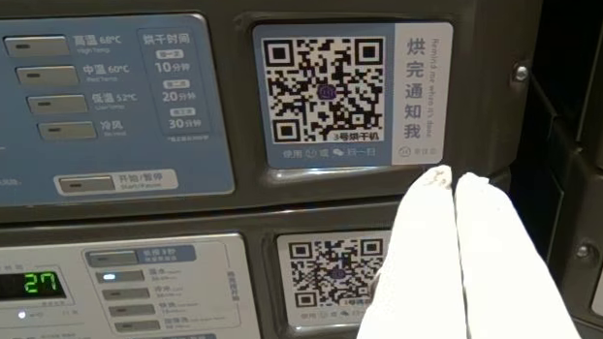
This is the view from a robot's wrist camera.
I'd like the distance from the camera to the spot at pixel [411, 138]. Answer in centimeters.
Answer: I'd estimate 35.9 cm.
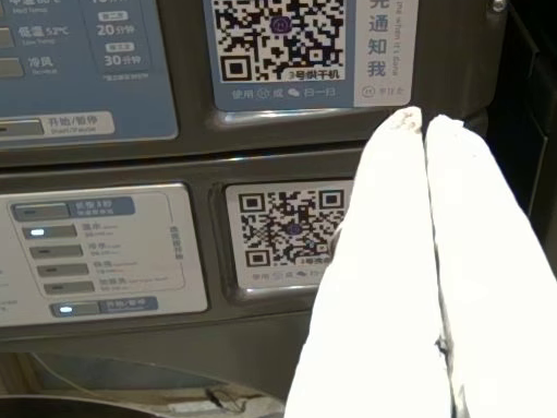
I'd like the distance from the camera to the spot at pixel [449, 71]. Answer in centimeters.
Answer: I'd estimate 36.1 cm.
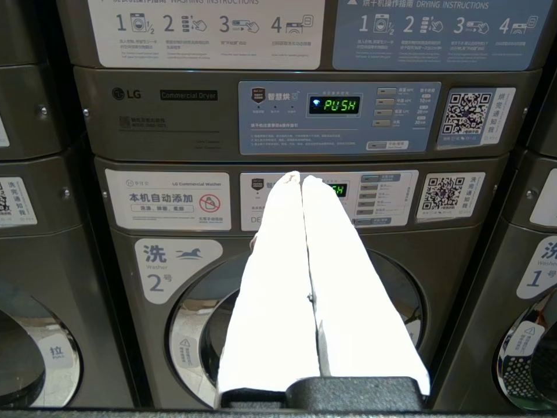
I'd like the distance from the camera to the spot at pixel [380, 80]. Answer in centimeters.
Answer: I'd estimate 52.2 cm.
